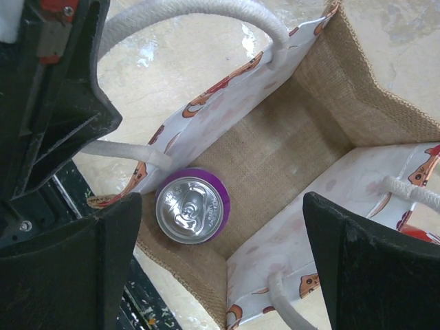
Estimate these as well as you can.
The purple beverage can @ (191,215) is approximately 5.9 centimetres in width.
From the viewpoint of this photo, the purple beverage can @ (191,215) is 21.2 centimetres away.
